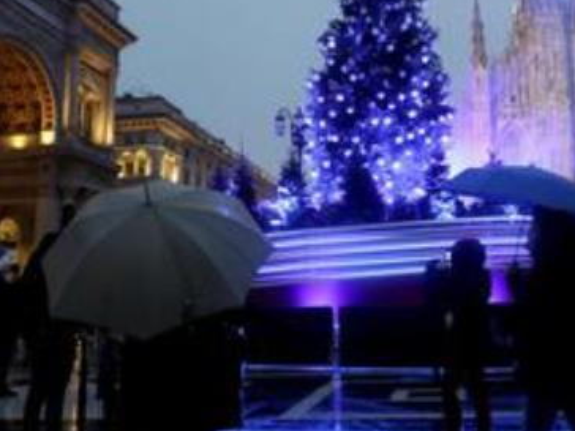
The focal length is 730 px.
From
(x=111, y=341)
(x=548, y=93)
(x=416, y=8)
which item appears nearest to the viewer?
(x=111, y=341)

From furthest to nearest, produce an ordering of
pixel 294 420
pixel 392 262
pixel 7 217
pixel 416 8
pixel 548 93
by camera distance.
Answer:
pixel 548 93 → pixel 7 217 → pixel 416 8 → pixel 392 262 → pixel 294 420

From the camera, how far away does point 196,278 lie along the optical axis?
3352 millimetres

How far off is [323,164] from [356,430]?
15.1m

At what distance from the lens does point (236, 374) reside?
12.1 ft

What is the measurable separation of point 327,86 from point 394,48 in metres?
2.30

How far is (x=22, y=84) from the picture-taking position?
3913 cm

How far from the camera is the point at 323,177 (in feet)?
71.5

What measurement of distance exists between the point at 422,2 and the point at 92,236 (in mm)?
20712

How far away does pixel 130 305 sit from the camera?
335cm

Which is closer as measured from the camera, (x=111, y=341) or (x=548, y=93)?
(x=111, y=341)

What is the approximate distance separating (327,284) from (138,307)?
32.8ft

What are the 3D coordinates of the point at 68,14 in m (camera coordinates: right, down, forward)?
(-11.89, -11.00, 40.81)

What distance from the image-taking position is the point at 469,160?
191 feet

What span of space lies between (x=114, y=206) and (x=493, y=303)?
9968mm

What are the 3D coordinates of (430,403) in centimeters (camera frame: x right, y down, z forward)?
(176, 230, 887)

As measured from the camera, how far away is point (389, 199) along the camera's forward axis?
21.1 meters

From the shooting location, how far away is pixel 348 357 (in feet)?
44.6

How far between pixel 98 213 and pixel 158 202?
0.31m

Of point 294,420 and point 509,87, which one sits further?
point 509,87

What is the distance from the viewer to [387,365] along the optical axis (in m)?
13.5

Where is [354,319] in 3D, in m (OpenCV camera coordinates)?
(1.26, 1.92, 13.45)

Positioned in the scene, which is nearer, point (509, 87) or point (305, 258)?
point (305, 258)
